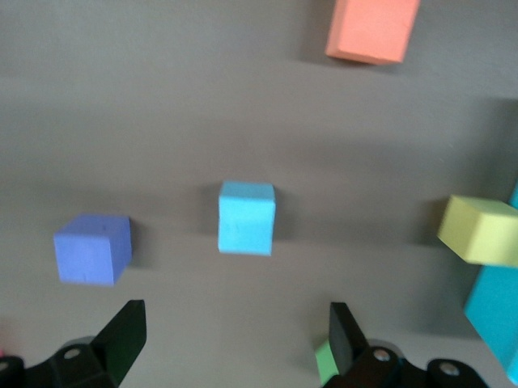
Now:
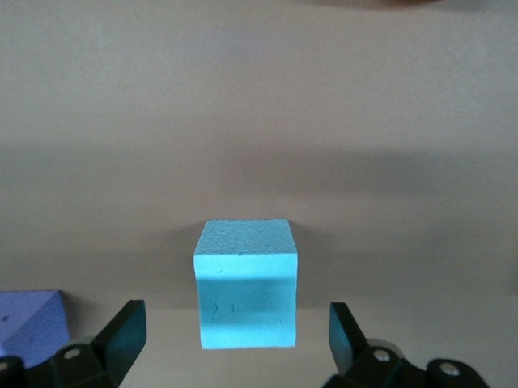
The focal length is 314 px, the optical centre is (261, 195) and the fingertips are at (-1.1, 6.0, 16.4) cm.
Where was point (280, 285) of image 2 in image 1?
[264, 219]
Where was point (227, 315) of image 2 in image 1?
[233, 232]
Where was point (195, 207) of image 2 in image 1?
[218, 171]
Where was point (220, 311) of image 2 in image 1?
[230, 229]
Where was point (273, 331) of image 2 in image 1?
[258, 245]
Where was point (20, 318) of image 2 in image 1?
[112, 229]
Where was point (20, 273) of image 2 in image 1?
[106, 204]
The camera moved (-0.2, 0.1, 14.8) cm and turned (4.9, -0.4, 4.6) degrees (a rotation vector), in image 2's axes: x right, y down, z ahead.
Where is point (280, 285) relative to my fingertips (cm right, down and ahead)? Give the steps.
In image 1: (264, 219)
Lens distortion: small
With the camera's turn undone = (264, 219) rotated by (-4.9, 0.4, -4.6) degrees = (269, 246)
Shift in y = 246 - 285 = -39 px
Pixels from centre = 246 - 195 = 51 px
Depth = (focal length * move down - pixels from centre * move ahead) / shift = (314 * 0.1 - 51 * 14.8) / (-39) = (31.4 - 754.8) / (-39) = -723.4 / (-39) = 18.5 cm
Right of the camera = (x - centre x) * depth / focal length = (280 - 261) * 18.5 / 314 = 1.1 cm
Down from the camera = (y - centre y) * depth / focal length = (285 - 195) * 18.5 / 314 = 5.3 cm
Offset = (right, down, depth) - fingertips = (1.1, 5.3, 18.5) - (-1.1, 6.0, 16.4) = (2.2, -0.7, 2.1) cm
Would the fingertips close on that exact spot? no
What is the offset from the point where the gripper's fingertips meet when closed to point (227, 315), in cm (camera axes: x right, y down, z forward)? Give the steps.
In image 1: (233, 232)
Lens distortion: small
With the camera's turn undone = (233, 232) rotated by (-4.9, 0.4, -4.6) degrees = (239, 262)
Shift in y = 262 - 315 = -53 px
Pixels from centre = 262 - 195 = 67 px
Depth = (focal length * move down - pixels from centre * move ahead) / shift = (314 * 0.1 - 67 * 14.8) / (-53) = (31.4 - 991.6) / (-53) = -960.2 / (-53) = 18.1 cm
Right of the camera = (x - centre x) * depth / focal length = (227 - 261) * 18.1 / 314 = -2.0 cm
Down from the camera = (y - centre y) * depth / focal length = (315 - 195) * 18.1 / 314 = 6.9 cm
Offset = (right, down, depth) - fingertips = (-2.0, 6.9, 18.1) - (-1.1, 6.0, 16.4) = (-0.9, 0.9, 1.7) cm
Would the fingertips close on that exact spot? no
